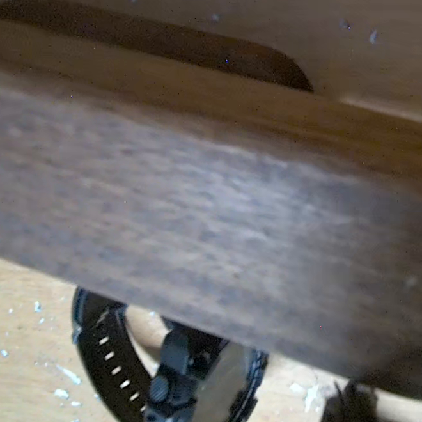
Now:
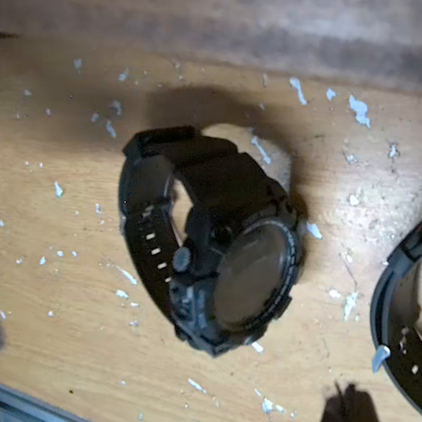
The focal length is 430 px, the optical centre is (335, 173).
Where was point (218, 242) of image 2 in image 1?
[196, 370]
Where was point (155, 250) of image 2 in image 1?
[108, 354]
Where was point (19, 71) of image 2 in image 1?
out of view
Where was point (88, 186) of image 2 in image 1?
[27, 284]
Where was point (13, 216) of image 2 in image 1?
out of view
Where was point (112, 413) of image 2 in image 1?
out of view
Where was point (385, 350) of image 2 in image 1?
out of view
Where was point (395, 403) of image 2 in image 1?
out of view
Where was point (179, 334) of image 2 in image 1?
out of view
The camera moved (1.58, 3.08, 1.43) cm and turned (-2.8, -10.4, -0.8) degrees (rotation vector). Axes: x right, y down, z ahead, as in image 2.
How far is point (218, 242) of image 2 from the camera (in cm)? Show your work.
Same point in image 1: (196, 370)
Lens distortion: small, but non-square pixels can throw off triangulation
Depth: about 12.9 cm
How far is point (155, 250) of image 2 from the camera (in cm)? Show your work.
Same point in image 1: (108, 354)
Lens distortion: small, but non-square pixels can throw off triangulation
Depth: about 18.8 cm
